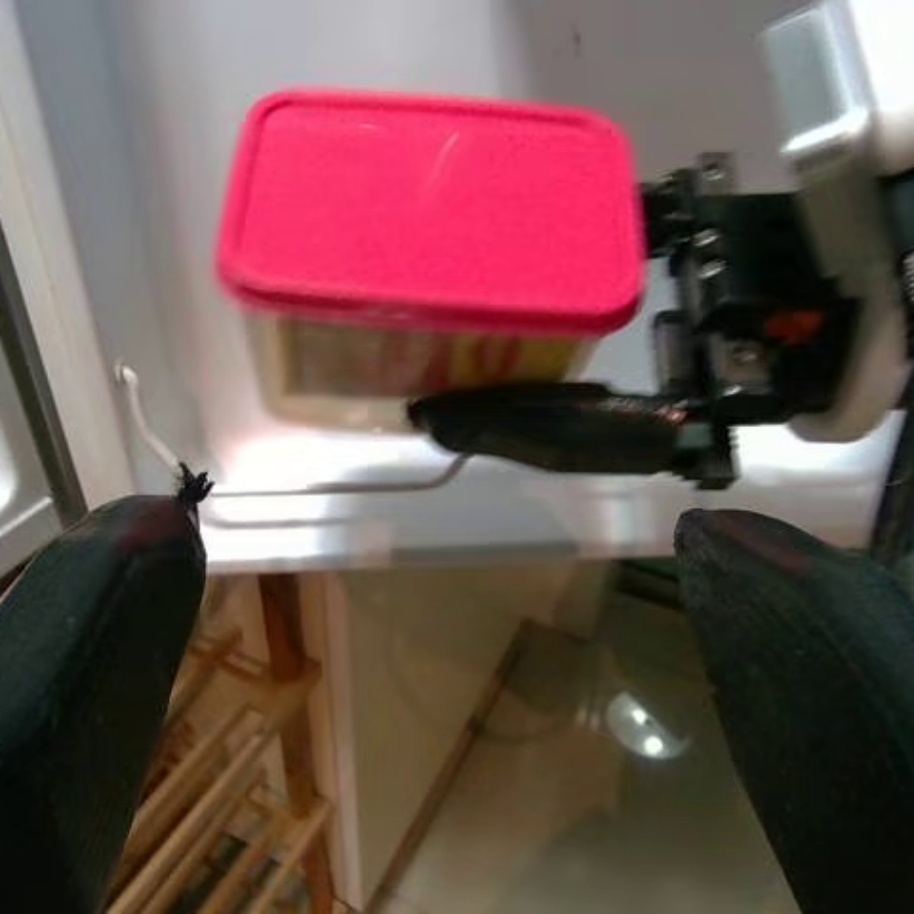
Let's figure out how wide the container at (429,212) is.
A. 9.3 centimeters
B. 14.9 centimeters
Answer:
A. 9.3 centimeters
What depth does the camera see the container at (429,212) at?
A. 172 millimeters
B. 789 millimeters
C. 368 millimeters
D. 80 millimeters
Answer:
A. 172 millimeters
